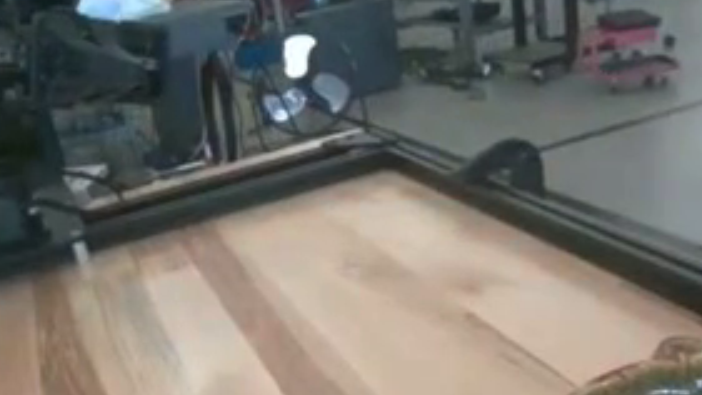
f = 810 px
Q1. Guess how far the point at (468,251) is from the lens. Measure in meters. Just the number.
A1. 0.59

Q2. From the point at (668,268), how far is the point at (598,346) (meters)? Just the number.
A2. 0.08

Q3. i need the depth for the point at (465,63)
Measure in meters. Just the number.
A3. 4.62

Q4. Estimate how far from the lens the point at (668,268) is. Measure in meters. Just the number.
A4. 0.49

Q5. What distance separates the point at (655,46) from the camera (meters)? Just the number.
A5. 4.33

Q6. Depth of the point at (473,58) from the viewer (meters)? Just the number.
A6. 4.63

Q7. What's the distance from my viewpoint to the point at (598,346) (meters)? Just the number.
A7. 0.45

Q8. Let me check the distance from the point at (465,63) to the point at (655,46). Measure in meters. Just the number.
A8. 0.95

